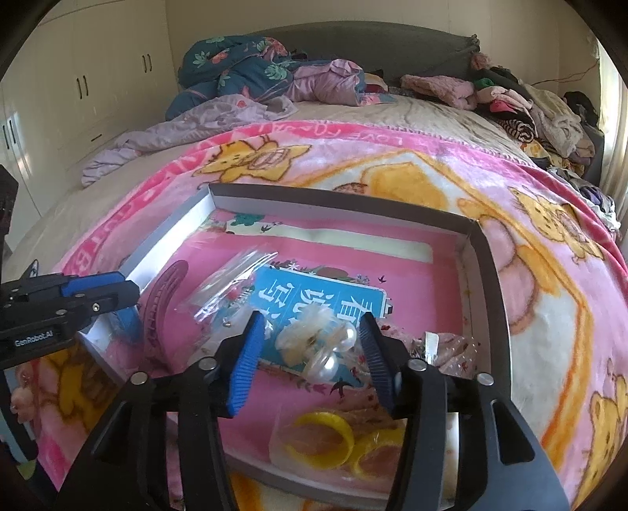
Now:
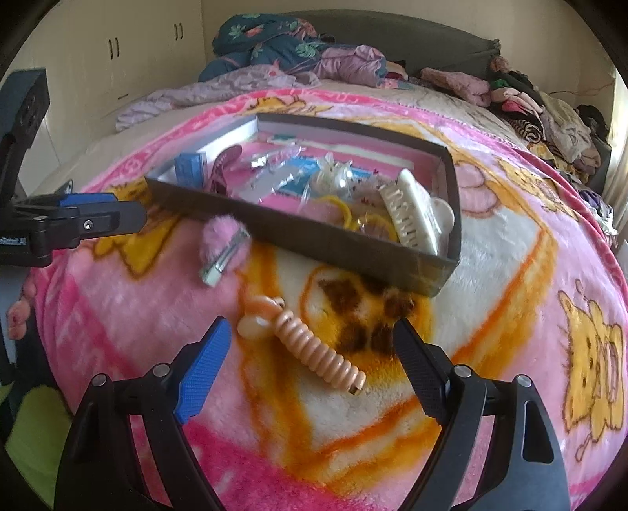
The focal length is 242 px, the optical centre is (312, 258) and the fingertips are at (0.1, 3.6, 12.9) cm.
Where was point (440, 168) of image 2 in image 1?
[468, 253]
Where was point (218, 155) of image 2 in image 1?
[157, 282]
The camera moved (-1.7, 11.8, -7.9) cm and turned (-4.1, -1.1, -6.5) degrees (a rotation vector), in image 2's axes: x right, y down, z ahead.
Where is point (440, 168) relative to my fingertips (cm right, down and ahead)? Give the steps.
In image 1: (468, 253)
Lens distortion: too large to triangulate
Depth by eye ≈ 26.3 cm
Right of the camera ≈ 16.6 cm
Down from the camera ≈ -11.6 cm
Offset = (right, down, depth) - fingertips = (16.6, -11.6, 26.3) - (0.1, 3.6, 12.9) = (16.5, -15.2, 13.4) cm
Would the fingertips close on that exact spot? no
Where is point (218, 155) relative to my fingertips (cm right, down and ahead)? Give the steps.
In image 1: (157, 282)
Lens distortion: too large to triangulate
Depth by eye ≈ 24.9 cm
Right of the camera ≈ -10.9 cm
Down from the camera ≈ -12.0 cm
Offset = (right, down, depth) - fingertips = (-10.9, -12.0, 24.9) - (0.1, 3.6, 12.9) = (-11.0, -15.6, 12.0) cm
Would the fingertips close on that exact spot? no
